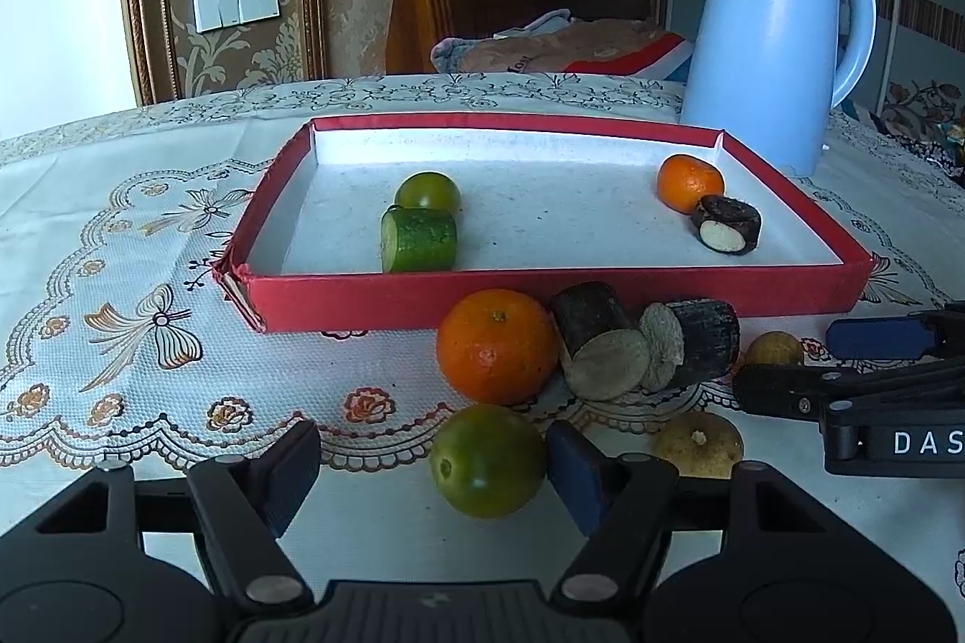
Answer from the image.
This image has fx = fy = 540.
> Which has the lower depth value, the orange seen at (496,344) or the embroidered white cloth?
the orange
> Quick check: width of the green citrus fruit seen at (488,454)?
around 1.3 in
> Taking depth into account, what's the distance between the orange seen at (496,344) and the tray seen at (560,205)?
around 6.5 in
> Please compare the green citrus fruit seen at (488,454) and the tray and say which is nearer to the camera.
the green citrus fruit
